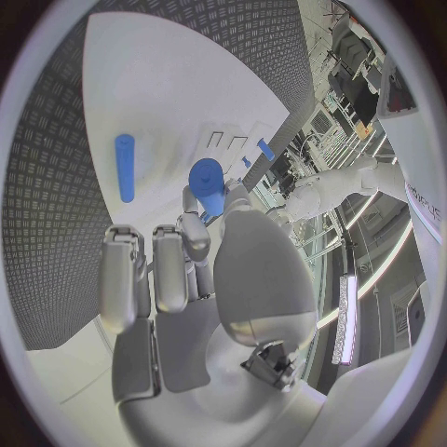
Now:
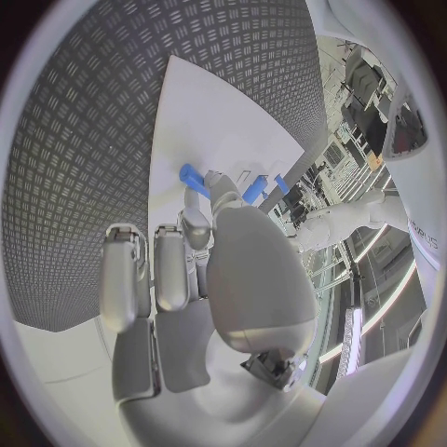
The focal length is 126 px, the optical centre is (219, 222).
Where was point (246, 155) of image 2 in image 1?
[216, 113]
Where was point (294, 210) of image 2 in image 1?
[283, 181]
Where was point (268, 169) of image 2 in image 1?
[248, 131]
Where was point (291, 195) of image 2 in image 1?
[279, 165]
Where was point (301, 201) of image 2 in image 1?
[289, 170]
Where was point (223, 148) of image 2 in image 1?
[183, 105]
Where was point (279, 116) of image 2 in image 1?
[255, 65]
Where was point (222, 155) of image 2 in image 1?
[182, 114]
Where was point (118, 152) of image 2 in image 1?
[53, 139]
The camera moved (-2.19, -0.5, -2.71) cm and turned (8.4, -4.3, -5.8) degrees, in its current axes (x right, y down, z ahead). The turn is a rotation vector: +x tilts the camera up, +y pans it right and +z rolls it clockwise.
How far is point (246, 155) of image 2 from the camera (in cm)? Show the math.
In image 1: (216, 113)
Lens distortion: too large to triangulate
Estimated depth: about 16.0 cm
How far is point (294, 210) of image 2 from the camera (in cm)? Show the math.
In image 1: (283, 181)
Lens distortion: too large to triangulate
Estimated depth: about 163.9 cm
